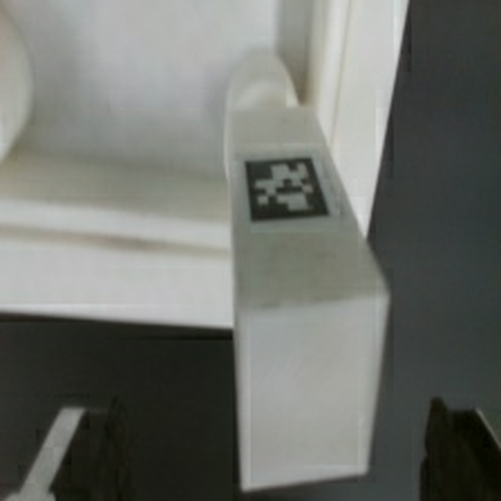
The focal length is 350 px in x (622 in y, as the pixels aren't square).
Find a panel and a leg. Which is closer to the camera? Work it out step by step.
Panel: pixel (112, 202), depth ≈ 14.8 cm
Leg: pixel (305, 291), depth ≈ 6.8 cm
Comparison: 6.8 < 14.8
Answer: leg
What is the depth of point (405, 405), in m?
0.226
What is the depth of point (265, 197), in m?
0.089
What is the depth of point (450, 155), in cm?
17.8
